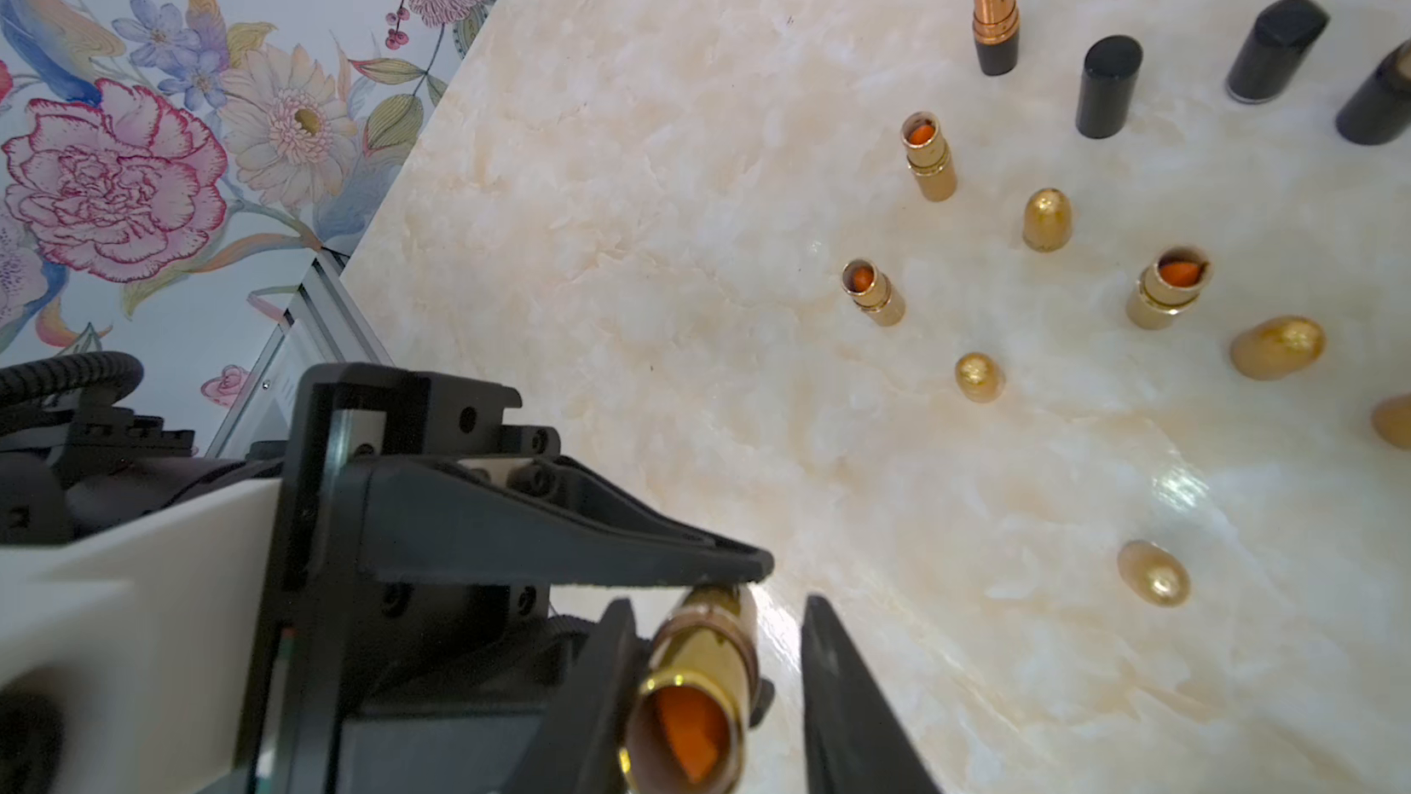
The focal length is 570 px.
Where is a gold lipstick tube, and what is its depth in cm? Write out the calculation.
Location: (680, 753)
Edge pixels: (640, 686), (752, 708)
Apparent size = √((752 − 640)² + (708 − 686)²) = 114 px
True size ≈ 1.5 cm
Depth = focal length × true size / apparent size = 570 × 1.5 / 114 = 7.5 cm
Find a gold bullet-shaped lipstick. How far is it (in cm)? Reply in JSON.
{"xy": [925, 142], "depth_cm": 24.9}
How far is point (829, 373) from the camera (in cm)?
30.6
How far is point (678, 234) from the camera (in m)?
0.375
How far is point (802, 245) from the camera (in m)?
0.331
